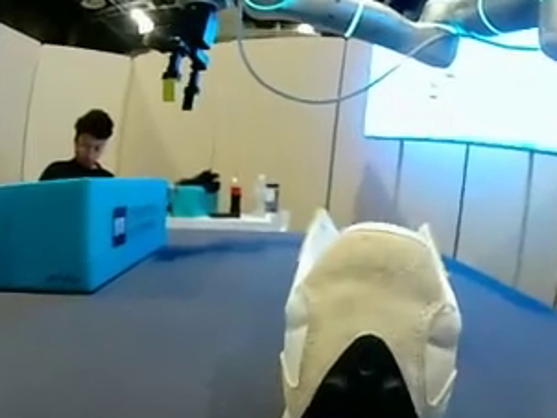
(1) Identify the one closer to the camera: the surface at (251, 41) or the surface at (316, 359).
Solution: the surface at (316, 359)
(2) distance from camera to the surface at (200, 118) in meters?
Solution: 2.60 meters
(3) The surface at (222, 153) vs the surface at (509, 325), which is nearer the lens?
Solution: the surface at (509, 325)
